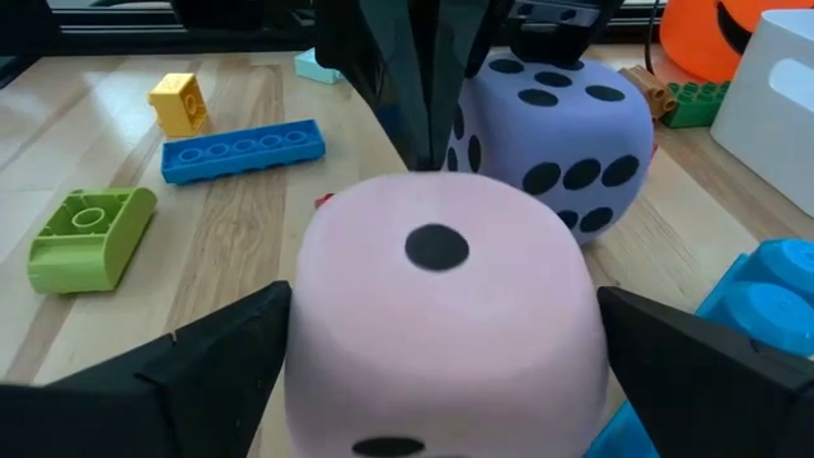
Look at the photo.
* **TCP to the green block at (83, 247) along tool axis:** 74 millimeters
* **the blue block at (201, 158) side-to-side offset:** left by 137 millimeters
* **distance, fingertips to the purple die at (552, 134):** 89 millimeters
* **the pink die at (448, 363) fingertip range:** 29 millimeters
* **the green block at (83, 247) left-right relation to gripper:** left
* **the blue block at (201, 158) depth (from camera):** 252 millimeters
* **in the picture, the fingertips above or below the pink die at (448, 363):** above
